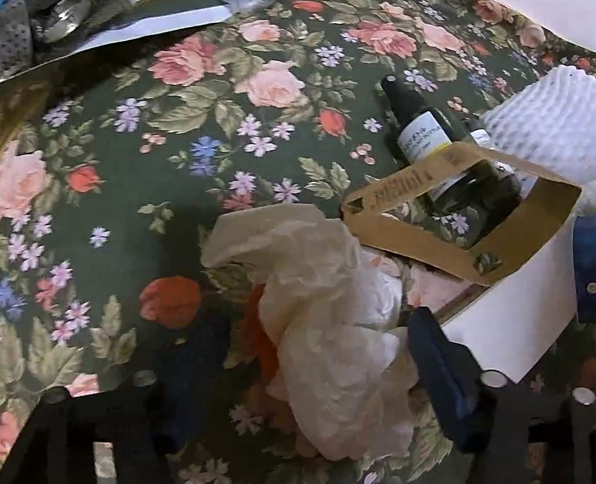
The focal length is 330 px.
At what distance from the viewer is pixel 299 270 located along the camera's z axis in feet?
0.36

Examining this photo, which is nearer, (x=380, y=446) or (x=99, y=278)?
(x=380, y=446)

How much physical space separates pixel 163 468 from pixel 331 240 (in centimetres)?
8.6

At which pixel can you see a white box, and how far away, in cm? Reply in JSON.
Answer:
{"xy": [506, 334], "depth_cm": 13.1}

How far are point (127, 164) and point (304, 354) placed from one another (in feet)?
0.44

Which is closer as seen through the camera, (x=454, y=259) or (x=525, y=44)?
(x=454, y=259)

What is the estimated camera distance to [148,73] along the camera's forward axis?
187 millimetres

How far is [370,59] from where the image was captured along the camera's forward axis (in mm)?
222

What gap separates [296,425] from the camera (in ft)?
0.41

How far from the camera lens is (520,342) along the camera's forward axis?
131mm

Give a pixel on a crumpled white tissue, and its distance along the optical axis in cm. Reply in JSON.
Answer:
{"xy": [333, 329], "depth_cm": 10.5}

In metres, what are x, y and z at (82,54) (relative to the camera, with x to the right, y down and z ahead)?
(-0.166, -0.138, 0.182)

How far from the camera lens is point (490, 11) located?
277mm

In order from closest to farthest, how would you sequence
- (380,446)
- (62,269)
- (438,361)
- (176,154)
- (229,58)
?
(438,361), (380,446), (62,269), (176,154), (229,58)

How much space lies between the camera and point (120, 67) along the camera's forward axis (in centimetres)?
18.7

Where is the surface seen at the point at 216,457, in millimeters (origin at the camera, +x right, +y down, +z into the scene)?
(-35, 89, 114)

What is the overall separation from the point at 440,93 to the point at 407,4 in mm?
161

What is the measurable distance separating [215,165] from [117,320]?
0.09 meters

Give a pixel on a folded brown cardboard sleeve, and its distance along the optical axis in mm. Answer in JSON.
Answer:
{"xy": [458, 226], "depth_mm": 173}

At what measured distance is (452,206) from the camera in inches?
6.53

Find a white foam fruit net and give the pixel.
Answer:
(566, 129)

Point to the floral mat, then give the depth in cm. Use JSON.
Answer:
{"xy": [112, 183], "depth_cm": 15.4}
